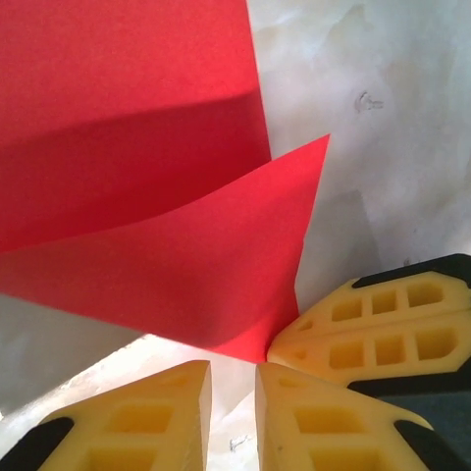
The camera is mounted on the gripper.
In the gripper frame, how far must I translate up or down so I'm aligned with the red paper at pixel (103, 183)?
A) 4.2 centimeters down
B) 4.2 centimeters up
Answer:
B) 4.2 centimeters up
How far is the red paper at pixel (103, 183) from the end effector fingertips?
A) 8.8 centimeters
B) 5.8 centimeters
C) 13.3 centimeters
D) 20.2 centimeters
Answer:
B) 5.8 centimeters
